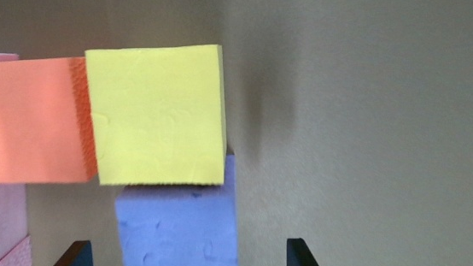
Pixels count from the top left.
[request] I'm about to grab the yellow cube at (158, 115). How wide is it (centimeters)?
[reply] About 6.2 centimeters.
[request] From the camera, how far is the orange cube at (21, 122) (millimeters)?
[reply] Somewhere near 154 millimeters.
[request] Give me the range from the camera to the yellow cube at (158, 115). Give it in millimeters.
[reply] The yellow cube at (158, 115) sits about 150 millimeters away.
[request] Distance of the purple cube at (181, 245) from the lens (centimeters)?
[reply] The depth is 15.8 centimeters.
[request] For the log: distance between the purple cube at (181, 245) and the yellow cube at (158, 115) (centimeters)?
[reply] They're about 6.3 centimeters apart.
